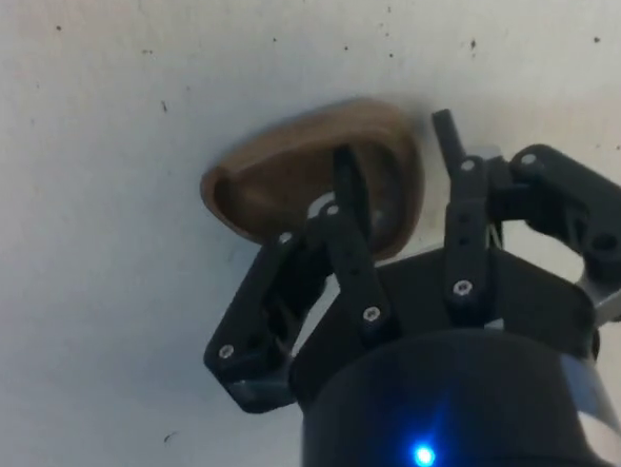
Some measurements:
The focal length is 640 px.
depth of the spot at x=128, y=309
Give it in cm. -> 35.4cm
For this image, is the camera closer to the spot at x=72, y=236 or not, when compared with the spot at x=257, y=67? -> no
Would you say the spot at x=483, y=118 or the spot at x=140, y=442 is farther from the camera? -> the spot at x=140, y=442
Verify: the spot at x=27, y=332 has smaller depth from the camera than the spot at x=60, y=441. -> yes
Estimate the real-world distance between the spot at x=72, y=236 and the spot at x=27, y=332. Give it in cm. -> 8.5cm
